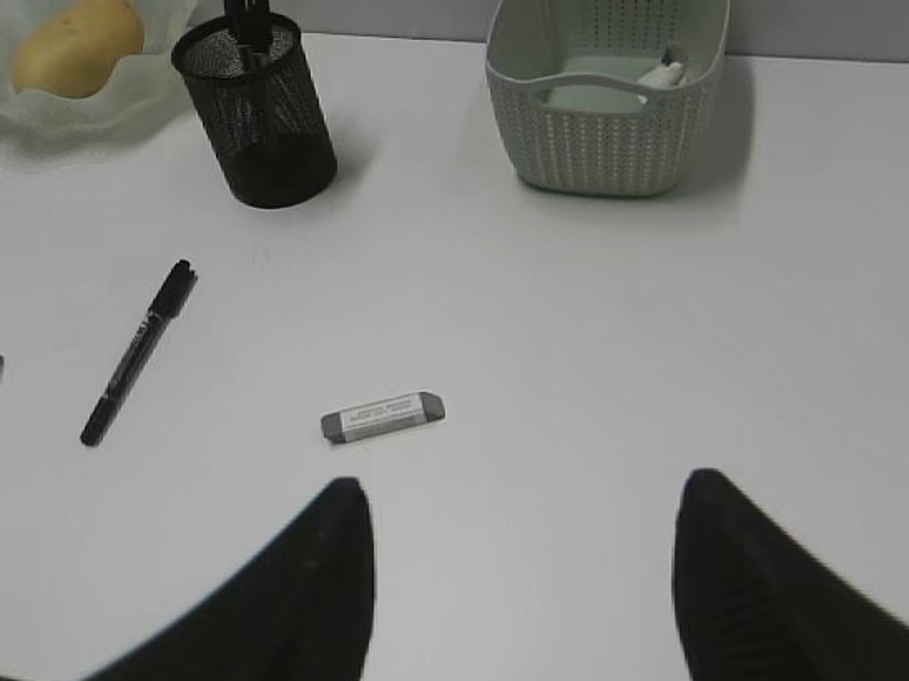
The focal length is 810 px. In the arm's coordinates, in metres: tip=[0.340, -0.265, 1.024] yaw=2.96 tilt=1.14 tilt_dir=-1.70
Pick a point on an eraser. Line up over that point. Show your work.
Eraser: at (396, 414)
Where the gripper would land: below the picture
Error right in the picture ≈ -0.088 m
Error up in the picture ≈ 0.206 m
Picture right, in the arm's axes = (cos(yaw), sin(yaw)) = (cos(2.96), sin(2.96)) = (-0.984, 0.181)
Picture up, in the arm's axes = (-sin(yaw), cos(yaw)) = (-0.181, -0.984)
Move = error right × picture right + error up × picture up = -0.088 × (-0.984, 0.181) + 0.206 × (-0.181, -0.984) = (0.049, -0.219) m
Target = tip + move = (0.340, -0.265) + (0.049, -0.219) = (0.389, -0.484) m
Distance to move = √(0.049² + (-0.219)²) = 0.224 m
Lined up to begin with (within 0.02 m)? 0.224 ≥ 0.02, so no
